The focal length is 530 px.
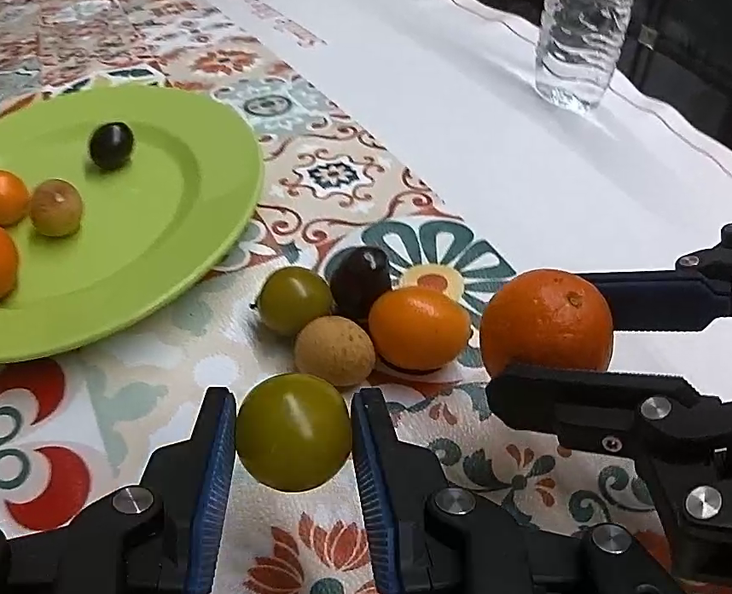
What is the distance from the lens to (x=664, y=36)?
1.07m

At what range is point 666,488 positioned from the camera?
0.08 meters

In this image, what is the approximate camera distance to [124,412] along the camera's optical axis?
0.565 feet

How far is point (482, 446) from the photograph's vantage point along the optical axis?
7.01 inches

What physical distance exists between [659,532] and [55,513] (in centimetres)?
21.1

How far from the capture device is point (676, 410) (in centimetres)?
9.5

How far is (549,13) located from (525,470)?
0.32m

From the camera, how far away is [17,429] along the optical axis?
0.524ft

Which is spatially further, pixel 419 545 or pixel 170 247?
pixel 170 247

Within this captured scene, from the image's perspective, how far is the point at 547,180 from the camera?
29.4 cm

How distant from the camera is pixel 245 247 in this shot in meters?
0.23

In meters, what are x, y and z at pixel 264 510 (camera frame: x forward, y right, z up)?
(0.156, -0.031, -0.069)

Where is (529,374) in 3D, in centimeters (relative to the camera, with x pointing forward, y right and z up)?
(12.6, 4.1, -1.9)

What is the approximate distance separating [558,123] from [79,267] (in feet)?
1.05

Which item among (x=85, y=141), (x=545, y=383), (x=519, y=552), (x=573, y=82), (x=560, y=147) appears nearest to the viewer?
(x=519, y=552)

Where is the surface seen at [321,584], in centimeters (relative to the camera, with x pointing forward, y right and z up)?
(14.2, -1.1, -8.7)

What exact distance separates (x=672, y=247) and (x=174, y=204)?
274 mm

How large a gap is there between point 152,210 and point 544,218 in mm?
203

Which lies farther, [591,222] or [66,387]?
[591,222]

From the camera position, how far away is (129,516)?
7.2cm

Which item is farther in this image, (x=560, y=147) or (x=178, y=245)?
(x=560, y=147)

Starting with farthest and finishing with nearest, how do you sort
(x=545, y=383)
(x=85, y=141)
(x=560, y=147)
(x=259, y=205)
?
1. (x=560, y=147)
2. (x=85, y=141)
3. (x=259, y=205)
4. (x=545, y=383)

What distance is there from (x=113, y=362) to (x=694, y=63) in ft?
4.54
